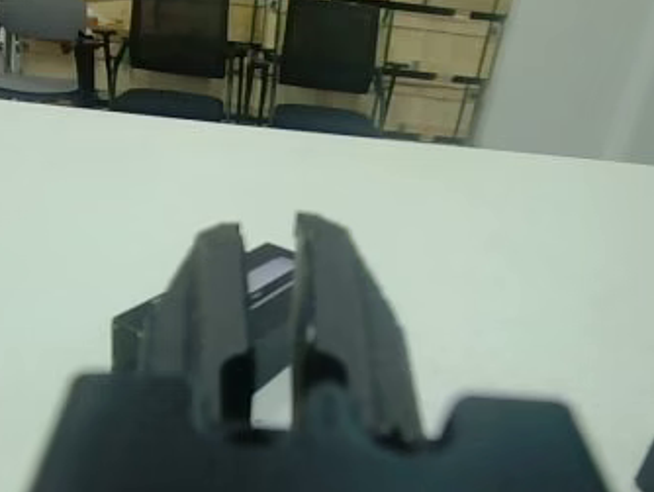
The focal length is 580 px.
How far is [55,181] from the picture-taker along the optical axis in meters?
0.429

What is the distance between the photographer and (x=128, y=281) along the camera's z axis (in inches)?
12.06

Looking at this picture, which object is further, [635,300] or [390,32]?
[390,32]

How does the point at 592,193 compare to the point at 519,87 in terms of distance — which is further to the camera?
the point at 519,87

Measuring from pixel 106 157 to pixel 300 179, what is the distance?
0.559 feet

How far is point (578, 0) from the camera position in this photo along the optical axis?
8.716 feet

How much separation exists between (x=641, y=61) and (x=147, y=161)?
267.0 cm

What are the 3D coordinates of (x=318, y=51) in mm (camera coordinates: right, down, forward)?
(-45, -905, 2763)

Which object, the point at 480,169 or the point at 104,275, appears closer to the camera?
the point at 104,275

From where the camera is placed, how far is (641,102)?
263.6 cm

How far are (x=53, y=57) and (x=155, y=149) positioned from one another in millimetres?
2327

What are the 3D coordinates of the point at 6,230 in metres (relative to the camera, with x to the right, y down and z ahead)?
(-0.196, -0.010, 0.343)

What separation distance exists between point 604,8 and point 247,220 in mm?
2719

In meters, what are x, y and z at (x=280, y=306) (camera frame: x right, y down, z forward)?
(-0.021, 0.027, 0.257)

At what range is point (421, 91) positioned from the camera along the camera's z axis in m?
2.999

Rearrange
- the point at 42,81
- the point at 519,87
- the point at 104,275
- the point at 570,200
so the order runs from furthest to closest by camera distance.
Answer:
the point at 519,87 > the point at 42,81 > the point at 570,200 > the point at 104,275

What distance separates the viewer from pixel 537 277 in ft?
1.260

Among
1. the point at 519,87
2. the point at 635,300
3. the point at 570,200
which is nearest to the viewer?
the point at 635,300

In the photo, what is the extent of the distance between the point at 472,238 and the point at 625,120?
2603mm

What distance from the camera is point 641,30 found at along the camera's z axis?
257.4cm

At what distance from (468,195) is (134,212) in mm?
293

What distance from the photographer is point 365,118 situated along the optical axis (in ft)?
9.063

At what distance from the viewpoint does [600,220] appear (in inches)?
20.17
